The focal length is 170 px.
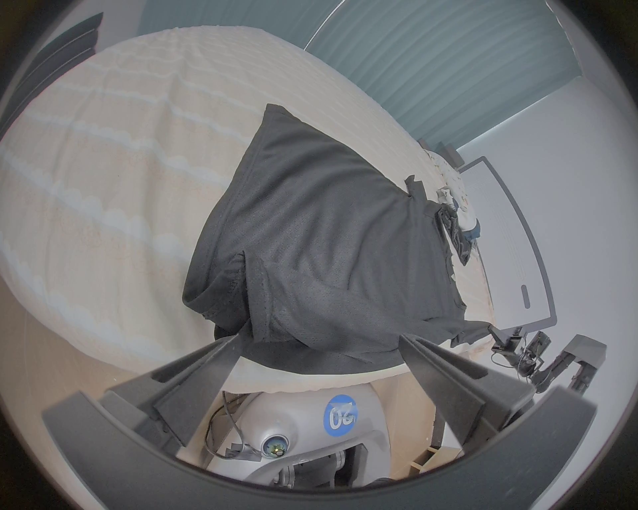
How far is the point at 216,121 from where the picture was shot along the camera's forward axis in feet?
0.521

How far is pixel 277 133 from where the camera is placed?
201 mm

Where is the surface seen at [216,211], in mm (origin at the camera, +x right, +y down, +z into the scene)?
(-86, -37, 131)

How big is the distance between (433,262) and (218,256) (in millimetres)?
423

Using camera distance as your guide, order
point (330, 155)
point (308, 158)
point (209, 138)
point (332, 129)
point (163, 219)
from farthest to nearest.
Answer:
point (332, 129), point (330, 155), point (308, 158), point (209, 138), point (163, 219)

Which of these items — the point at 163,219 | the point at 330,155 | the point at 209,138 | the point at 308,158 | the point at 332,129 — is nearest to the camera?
the point at 163,219

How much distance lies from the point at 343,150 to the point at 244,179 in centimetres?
20.0

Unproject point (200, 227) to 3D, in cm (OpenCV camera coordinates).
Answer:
(-9.4, -2.2, 12.1)

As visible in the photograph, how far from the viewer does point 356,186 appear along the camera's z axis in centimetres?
26.1

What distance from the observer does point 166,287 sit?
0.094 meters

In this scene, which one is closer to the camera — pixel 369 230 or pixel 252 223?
pixel 252 223

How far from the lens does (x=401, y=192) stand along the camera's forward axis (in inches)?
14.86

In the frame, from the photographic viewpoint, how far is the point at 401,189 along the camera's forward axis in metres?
0.387

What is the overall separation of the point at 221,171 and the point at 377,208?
9.30 inches

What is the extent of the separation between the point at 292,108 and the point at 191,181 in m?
0.257

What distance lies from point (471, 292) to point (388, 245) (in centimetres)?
64.8

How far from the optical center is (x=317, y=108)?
31.7 cm

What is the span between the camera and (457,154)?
1.317 m

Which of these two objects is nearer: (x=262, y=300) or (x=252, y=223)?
(x=262, y=300)

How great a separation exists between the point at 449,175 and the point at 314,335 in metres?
1.476

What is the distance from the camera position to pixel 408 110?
3.746 ft

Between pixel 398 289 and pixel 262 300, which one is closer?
pixel 262 300

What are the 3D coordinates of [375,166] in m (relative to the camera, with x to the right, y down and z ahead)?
(0.132, -0.207, 0.362)
